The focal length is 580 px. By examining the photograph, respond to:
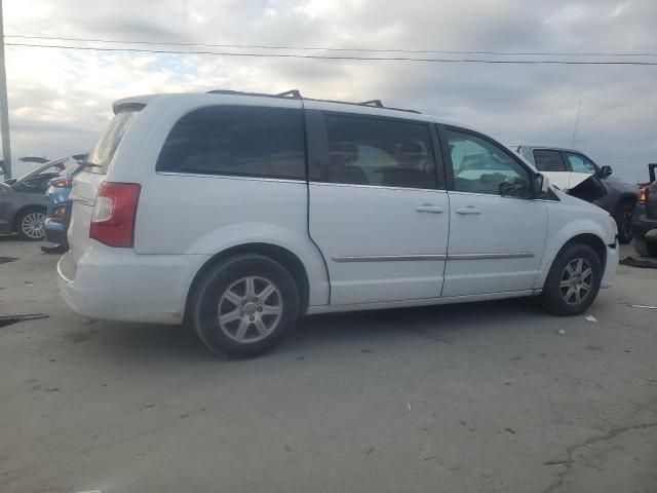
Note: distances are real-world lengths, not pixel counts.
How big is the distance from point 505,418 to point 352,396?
89 cm

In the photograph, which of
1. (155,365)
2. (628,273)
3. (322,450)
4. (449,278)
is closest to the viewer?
(322,450)

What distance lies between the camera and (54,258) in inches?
349

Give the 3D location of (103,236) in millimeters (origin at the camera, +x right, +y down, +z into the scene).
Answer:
(-1405, -61, 3592)

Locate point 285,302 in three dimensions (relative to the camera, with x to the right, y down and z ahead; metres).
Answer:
(-0.30, 0.39, 4.07)

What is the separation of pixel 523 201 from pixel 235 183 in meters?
2.66

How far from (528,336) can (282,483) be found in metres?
3.00

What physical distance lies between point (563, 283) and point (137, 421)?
13.2ft

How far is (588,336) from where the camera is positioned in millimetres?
4957

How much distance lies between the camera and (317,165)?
415cm

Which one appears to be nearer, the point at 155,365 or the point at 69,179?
the point at 155,365

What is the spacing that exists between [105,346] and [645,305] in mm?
5378

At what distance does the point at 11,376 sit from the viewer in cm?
373

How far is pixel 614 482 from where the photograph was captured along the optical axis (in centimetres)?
266

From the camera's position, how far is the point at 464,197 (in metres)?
4.74

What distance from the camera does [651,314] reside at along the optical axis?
578 cm

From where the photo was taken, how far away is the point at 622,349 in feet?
15.2

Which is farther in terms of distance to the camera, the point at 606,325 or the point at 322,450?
the point at 606,325

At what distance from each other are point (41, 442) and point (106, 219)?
1342mm

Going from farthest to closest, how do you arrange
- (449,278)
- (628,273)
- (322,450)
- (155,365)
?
1. (628,273)
2. (449,278)
3. (155,365)
4. (322,450)

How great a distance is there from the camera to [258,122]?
4027 mm

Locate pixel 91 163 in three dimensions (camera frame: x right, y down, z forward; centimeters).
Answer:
(-175, -61, 425)

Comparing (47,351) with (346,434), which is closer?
(346,434)
